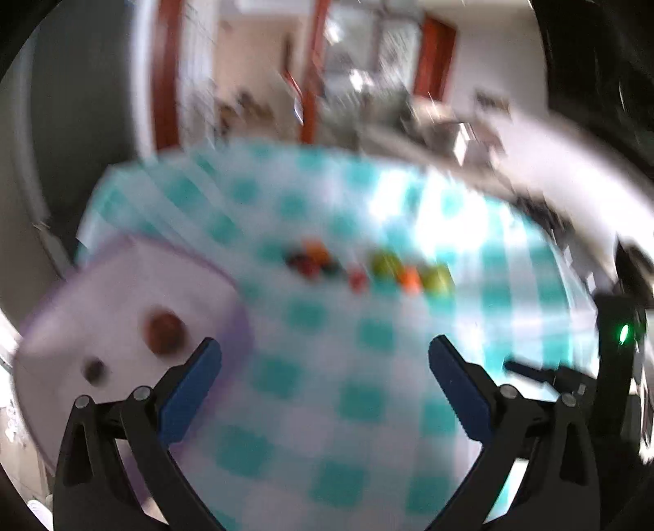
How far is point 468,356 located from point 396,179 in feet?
1.237

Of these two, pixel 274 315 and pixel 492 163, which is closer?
pixel 274 315

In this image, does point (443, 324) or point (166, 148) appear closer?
point (443, 324)

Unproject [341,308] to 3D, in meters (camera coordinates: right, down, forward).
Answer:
(0.027, 0.069, 0.436)

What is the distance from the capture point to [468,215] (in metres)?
0.481

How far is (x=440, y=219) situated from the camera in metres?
0.493

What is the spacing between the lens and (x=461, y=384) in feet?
0.256

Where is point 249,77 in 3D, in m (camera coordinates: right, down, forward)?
(-1.397, -3.542, 3.499)

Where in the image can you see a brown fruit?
(164, 331)

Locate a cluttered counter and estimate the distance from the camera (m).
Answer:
(462, 131), 0.766 m

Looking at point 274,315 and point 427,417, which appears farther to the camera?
point 274,315

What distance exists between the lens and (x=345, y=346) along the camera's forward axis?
378 mm

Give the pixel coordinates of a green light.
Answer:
[623,332]

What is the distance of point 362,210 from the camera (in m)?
0.511

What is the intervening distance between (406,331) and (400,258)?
16.2 centimetres

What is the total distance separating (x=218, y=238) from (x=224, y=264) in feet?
0.188

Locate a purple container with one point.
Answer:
[122,309]

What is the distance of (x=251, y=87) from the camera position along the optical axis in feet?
11.984

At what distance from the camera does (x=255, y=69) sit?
3439 mm

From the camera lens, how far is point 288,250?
1.685ft

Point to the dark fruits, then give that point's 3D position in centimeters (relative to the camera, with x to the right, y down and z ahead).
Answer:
(297, 260), at (-5.5, -1.7, 48.7)

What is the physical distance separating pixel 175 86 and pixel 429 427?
148.3 centimetres
